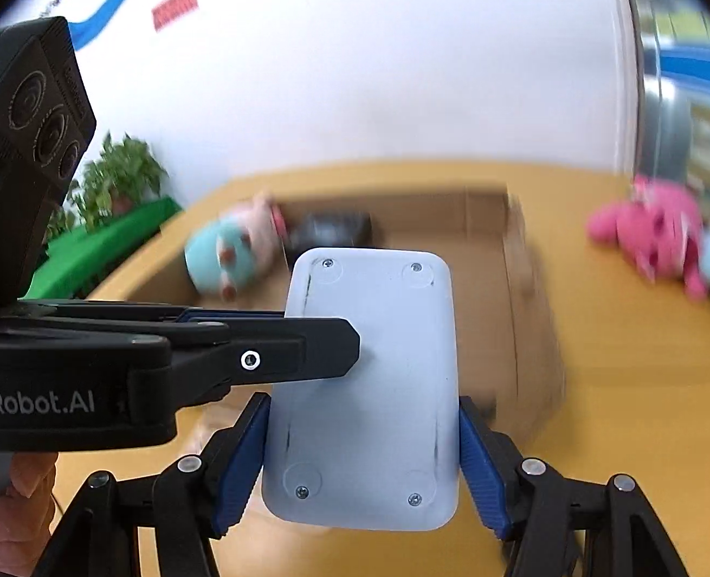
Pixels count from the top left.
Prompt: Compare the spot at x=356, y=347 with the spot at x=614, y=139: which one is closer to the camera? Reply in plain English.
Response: From the camera's viewpoint, the closer of the spot at x=356, y=347 and the spot at x=614, y=139 is the spot at x=356, y=347.

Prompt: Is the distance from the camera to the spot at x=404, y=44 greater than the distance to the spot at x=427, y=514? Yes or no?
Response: yes

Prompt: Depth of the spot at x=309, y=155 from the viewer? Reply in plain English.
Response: Measured from the camera, the spot at x=309, y=155 is 1.038 meters away.

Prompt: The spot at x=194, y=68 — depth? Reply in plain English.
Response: The spot at x=194, y=68 sits 0.903 meters from the camera.

